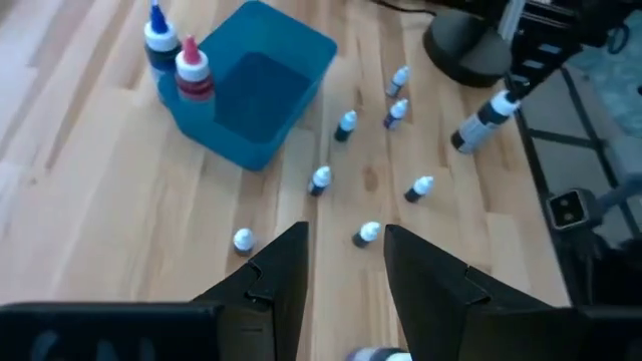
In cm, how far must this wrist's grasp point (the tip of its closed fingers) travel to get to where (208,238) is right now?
24.5

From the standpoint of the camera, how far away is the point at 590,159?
67.09 inches

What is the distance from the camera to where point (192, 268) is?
30.3 cm

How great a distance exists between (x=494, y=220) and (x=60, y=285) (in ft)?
1.530

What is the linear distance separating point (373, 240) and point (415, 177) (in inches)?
4.25

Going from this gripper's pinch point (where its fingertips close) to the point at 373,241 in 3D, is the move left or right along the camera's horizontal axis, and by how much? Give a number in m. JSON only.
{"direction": "right", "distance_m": 0.046}

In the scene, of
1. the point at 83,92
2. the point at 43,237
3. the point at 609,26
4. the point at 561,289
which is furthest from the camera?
the point at 609,26

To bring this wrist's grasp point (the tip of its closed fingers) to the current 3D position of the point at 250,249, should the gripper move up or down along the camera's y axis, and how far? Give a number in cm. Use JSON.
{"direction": "down", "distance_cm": 4.3}

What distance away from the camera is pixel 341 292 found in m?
0.327

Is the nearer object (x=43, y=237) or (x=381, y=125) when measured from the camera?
(x=43, y=237)

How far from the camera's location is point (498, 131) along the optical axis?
0.494 meters

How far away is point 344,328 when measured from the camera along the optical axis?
31.2 cm

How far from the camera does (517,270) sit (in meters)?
0.389

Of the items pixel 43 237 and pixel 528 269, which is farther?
pixel 528 269

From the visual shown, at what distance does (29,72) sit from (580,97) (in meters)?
2.524

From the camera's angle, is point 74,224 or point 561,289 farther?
point 561,289

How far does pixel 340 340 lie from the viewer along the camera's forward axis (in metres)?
0.306

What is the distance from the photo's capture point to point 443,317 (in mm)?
68

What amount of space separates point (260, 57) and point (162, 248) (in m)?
0.268

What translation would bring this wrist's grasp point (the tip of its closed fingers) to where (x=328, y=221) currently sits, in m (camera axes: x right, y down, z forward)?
(-0.004, 0.023, 0.249)

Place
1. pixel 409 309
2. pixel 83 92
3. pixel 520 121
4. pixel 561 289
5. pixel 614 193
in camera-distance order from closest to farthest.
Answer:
pixel 409 309
pixel 83 92
pixel 561 289
pixel 520 121
pixel 614 193

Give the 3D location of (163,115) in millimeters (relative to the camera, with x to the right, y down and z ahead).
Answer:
(-182, -77, 367)

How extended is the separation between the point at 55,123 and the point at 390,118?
378 mm

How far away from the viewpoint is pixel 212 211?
332 millimetres

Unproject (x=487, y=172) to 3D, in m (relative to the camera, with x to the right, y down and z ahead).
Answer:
(0.228, -0.014, 0.450)

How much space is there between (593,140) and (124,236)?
7.436 feet

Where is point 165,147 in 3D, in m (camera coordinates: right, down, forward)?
(-0.171, -0.038, 0.350)
